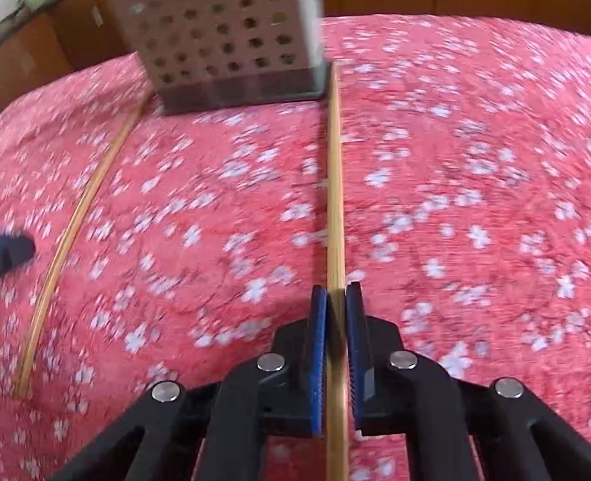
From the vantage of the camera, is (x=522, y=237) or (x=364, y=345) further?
(x=522, y=237)

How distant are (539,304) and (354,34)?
25.6 cm

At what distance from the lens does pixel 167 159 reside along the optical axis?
19.8cm

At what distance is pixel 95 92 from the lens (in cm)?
30.0

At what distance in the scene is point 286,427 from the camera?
6.8 cm

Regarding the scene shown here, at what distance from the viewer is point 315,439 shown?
0.336 ft

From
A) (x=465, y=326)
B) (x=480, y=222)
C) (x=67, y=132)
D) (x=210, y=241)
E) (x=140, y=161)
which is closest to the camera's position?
(x=465, y=326)

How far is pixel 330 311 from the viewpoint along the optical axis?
0.119m

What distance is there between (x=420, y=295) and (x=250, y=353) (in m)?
0.068

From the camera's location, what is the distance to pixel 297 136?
0.612 feet

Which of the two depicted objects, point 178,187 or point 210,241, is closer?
point 210,241

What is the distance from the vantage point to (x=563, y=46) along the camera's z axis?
0.685ft

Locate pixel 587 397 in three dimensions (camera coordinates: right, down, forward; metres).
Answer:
(0.104, 0.063, 0.082)

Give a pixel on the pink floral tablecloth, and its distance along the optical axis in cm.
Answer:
(531, 159), 14.6 cm

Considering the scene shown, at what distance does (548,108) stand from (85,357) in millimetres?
303

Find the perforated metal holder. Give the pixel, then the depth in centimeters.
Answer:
[221,15], 16.4 centimeters

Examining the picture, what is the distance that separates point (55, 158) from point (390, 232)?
28.6 cm

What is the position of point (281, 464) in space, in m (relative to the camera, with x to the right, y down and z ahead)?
(-0.007, 0.077, 0.100)

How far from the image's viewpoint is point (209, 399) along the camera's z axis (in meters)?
0.076
